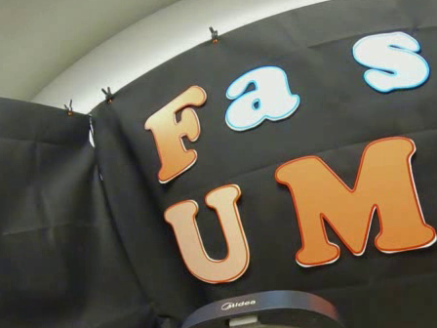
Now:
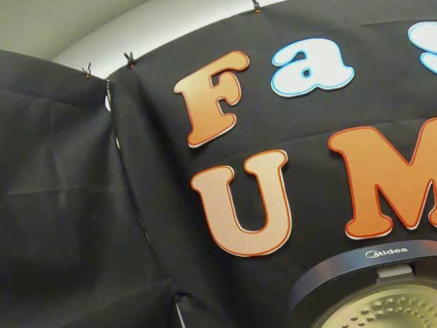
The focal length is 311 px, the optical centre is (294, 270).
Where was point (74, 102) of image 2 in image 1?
[58, 141]
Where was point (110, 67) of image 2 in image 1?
[91, 102]
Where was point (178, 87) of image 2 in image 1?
[148, 124]
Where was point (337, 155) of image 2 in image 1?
[283, 187]
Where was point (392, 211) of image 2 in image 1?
[338, 238]
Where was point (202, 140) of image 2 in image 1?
[169, 176]
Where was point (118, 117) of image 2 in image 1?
[100, 153]
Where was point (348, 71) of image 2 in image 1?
[294, 99]
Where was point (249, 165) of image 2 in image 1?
[209, 199]
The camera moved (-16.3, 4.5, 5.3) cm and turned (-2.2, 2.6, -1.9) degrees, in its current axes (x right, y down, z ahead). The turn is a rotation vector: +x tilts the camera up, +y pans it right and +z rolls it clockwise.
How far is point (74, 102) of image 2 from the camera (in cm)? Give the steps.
In image 1: (58, 141)
Lens distortion: too large to triangulate
Depth ≈ 72.8 cm
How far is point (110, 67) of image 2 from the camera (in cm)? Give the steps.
In image 1: (91, 102)
Lens distortion: too large to triangulate
Depth ≈ 88.7 cm
